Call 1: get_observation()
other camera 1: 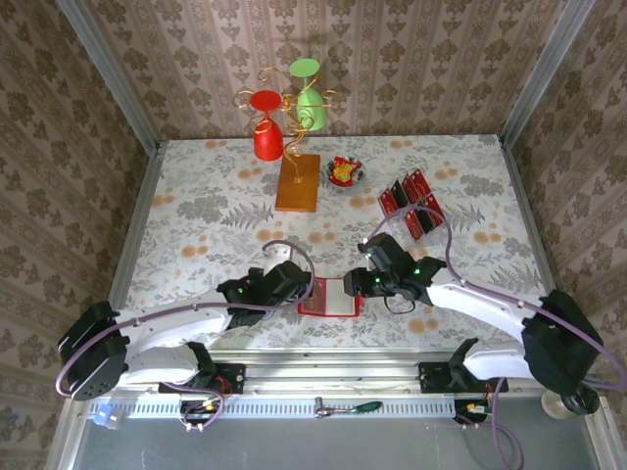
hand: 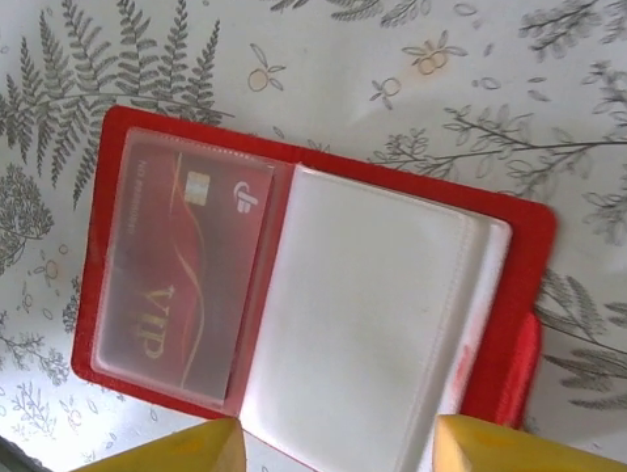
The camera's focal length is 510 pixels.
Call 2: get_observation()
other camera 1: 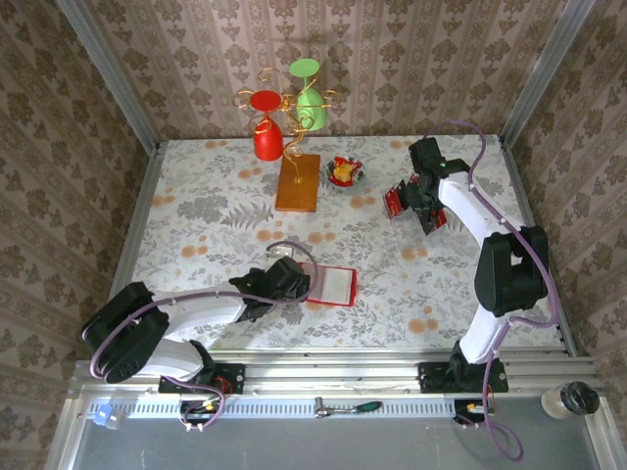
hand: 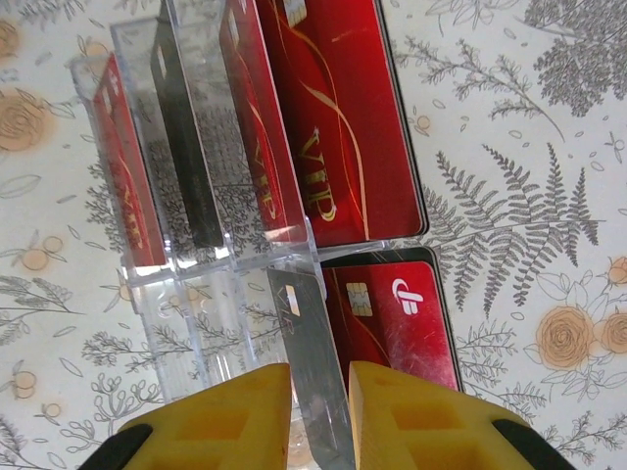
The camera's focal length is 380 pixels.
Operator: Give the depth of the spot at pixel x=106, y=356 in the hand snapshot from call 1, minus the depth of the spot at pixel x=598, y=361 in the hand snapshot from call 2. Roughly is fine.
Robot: -4 centimeters.
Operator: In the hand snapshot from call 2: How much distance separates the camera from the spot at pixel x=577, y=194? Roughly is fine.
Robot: 23 centimeters.
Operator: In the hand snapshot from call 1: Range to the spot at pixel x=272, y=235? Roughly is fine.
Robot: 18 centimeters.
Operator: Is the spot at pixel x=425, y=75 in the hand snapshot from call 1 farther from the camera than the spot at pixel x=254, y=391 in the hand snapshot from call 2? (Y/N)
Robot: Y.
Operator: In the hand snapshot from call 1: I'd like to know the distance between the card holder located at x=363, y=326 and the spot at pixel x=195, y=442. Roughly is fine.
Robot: 9 centimeters.
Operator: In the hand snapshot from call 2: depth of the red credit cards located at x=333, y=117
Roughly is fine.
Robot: 11 centimeters.
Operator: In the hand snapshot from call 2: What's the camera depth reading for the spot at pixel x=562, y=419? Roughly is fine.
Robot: 24 centimeters.
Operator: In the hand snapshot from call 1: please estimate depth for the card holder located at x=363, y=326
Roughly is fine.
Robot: 17 centimeters.
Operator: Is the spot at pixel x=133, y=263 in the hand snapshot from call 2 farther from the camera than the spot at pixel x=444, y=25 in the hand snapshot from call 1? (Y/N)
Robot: Y.
